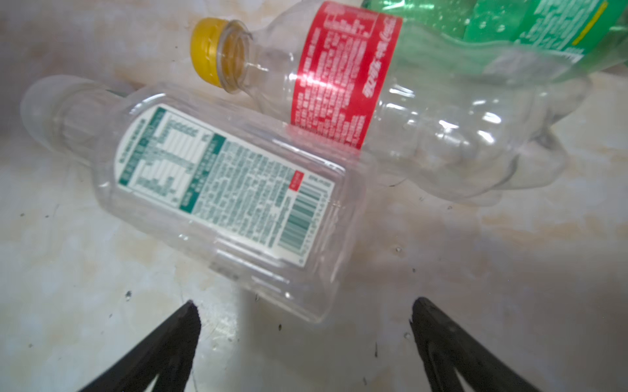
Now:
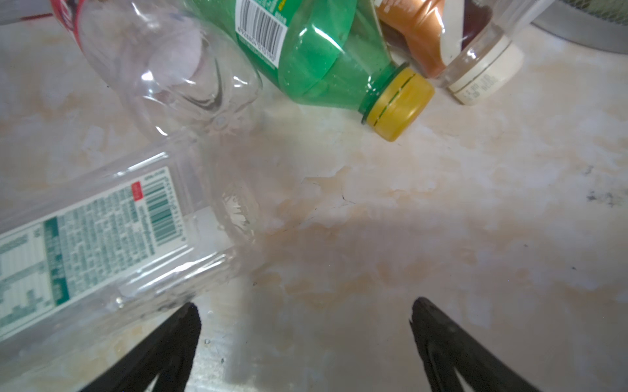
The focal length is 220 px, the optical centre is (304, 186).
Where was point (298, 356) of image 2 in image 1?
[494, 285]
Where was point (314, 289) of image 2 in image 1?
[514, 226]
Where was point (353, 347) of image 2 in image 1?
[555, 290]
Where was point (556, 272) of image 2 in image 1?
out of view
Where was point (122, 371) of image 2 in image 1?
on the gripper
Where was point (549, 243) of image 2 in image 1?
out of view
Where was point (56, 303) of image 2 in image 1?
moved
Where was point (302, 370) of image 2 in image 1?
[498, 299]
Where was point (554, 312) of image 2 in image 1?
out of view
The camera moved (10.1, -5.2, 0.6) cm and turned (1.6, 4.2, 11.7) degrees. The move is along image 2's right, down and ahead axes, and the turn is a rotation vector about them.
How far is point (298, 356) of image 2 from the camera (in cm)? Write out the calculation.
Same point in image 1: (494, 285)
Lens distortion: small, but non-square pixels can throw off triangulation
Depth by eye ≈ 11.4 cm
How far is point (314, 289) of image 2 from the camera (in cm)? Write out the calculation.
Same point in image 1: (514, 226)
Lens distortion: small
Without the rotation = (514, 226) rotated by (-1.6, -4.2, -11.7) degrees = (490, 190)
Disparity in x = 490 - 314 = 176 px
Pixels from centre = 490 - 304 = 186 px
Depth = (focal length × move right - pixels from centre × move ahead) / disparity = (220 × 10.1 - 186 × 0.6) / 176 = (2222 - 111.6) / 176 = 2110.4 / 176 = 12.0 cm
